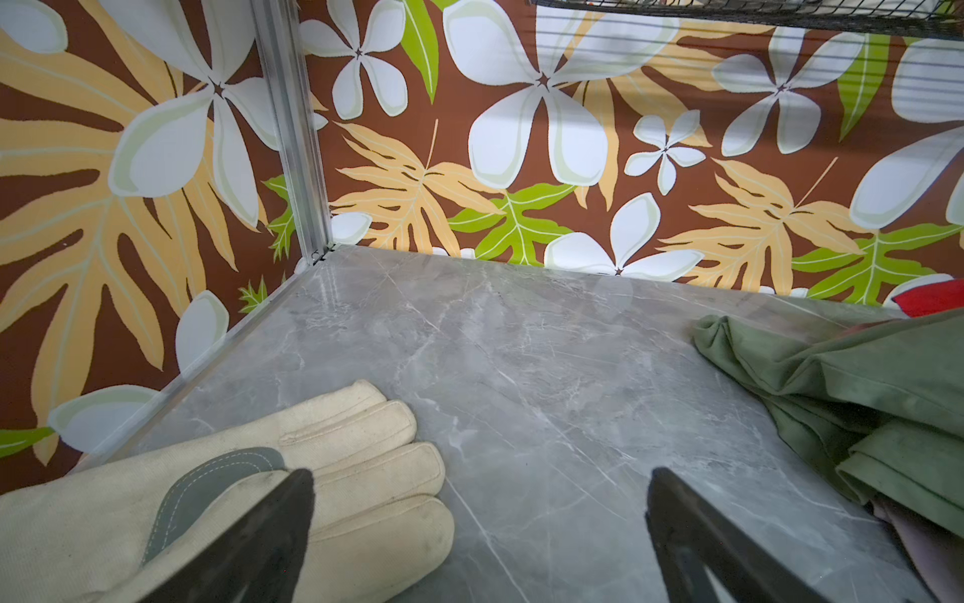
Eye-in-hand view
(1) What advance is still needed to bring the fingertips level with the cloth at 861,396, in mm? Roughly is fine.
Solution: 107 millimetres
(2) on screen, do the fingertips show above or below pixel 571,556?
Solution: Above
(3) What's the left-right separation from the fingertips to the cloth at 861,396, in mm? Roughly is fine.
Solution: Right 254 millimetres
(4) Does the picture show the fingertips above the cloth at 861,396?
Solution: No
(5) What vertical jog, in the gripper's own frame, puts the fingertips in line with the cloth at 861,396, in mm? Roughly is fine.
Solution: Down 67 millimetres
